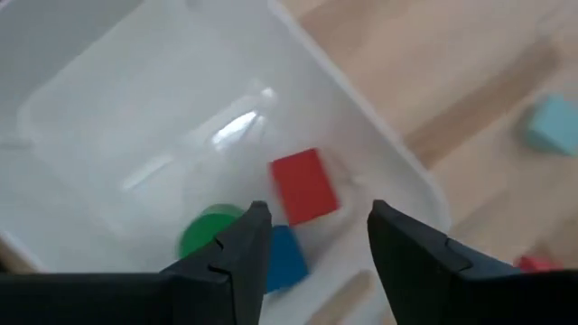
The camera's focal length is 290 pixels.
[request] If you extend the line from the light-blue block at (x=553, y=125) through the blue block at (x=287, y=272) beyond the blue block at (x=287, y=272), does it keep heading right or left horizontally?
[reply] Left
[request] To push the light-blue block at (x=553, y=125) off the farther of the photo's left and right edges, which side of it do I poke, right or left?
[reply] Right
